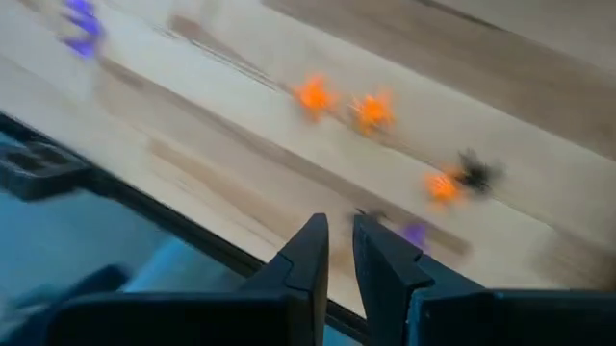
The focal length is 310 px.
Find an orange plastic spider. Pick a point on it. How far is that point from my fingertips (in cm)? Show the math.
Where the fingertips would meet: at (343, 227), depth ≈ 10.9 cm
Orange plastic spider: at (372, 109), depth ≈ 22.2 cm
Ahead = object depth − fingertip depth = 22.2 − 10.9 = 11.3 cm
Right of the fingertips ≈ 3.2 cm
Down from the fingertips ≈ -6.4 cm
Straight-line distance = √(ahead² + right² + down²) = √(11.3² + 3.2² + (-6.4)²) = 13.4 cm
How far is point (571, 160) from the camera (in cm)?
19.9
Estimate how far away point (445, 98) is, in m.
0.210
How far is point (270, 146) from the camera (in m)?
0.245
